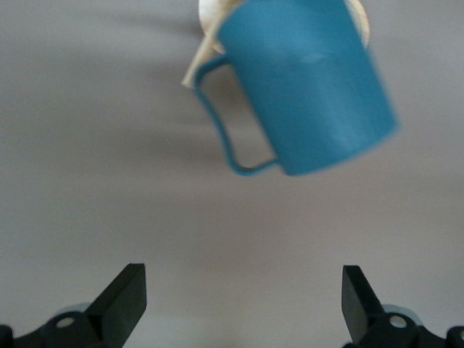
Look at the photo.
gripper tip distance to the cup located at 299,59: 11.4cm.
